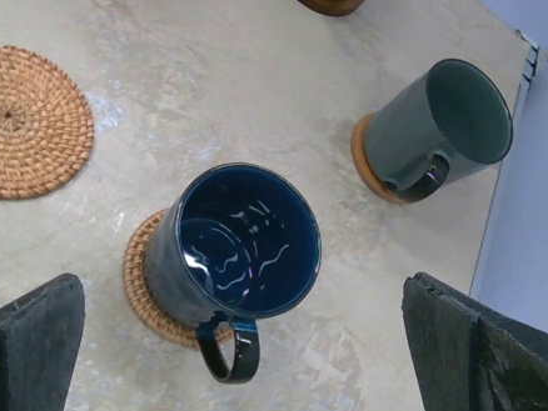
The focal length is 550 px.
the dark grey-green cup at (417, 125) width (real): 114 millimeters
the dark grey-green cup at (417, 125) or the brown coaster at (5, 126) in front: the brown coaster
